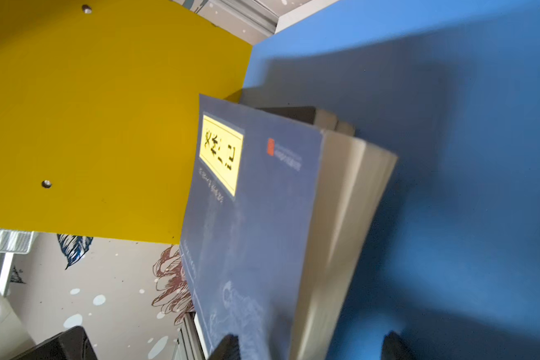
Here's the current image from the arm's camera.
From the camera's view, which way, left or right, would the gripper need to slide to meet the yellow label located at (220, 139)?
[A] left
[B] right
Answer:
A
Suppose the picture is rotated 180 degrees. Which side of the gripper would the yellow label located at (220, 139) then be on, left or right?
[A] left
[B] right
Answer:
B
Does the yellow label located at (220, 139) fail to be nearer the camera than the book located at (289, 181)?
[A] no
[B] yes
Answer:
B
Which of the yellow label located at (220, 139) or the book located at (289, 181) could the wrist camera touch with a longer straight move?
[A] the book
[B] the yellow label
Answer:
B
